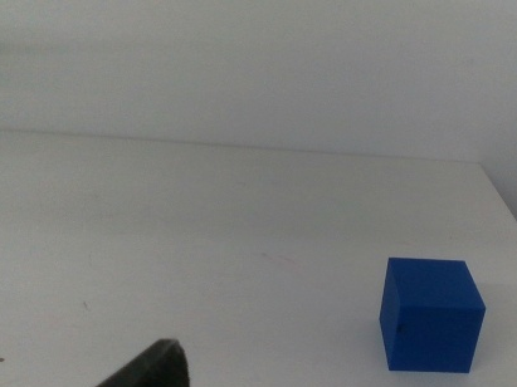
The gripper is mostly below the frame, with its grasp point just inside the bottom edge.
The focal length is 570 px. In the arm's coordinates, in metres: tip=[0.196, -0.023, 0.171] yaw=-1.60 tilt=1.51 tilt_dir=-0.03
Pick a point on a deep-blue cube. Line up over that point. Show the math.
Deep-blue cube: pixel (433, 307)
Spot straight below the gripper: below the picture
Offset right in the picture ≈ 0.054 m
Offset up in the picture ≈ 0.181 m
Picture right, in the arm's axes = (cos(yaw), sin(yaw)) = (cos(-1.60), sin(-1.60)) = (-0.029, -1.000)
Picture up, in the arm's axes = (-sin(yaw), cos(yaw)) = (1.000, -0.029)
Move = offset right * picture right + offset up * picture up = 0.054 * (-0.029, -1.000) + 0.181 * (1.000, -0.029) = (0.179, -0.059) m
Goal = tip + move = (0.196, -0.023) + (0.179, -0.059) = (0.375, -0.082) m
Length of the move = sqrt(0.179^2 + (-0.059)^2) = 0.188 m
Lined up already (within 0.02 m)? 0.188 >= 0.02, so no
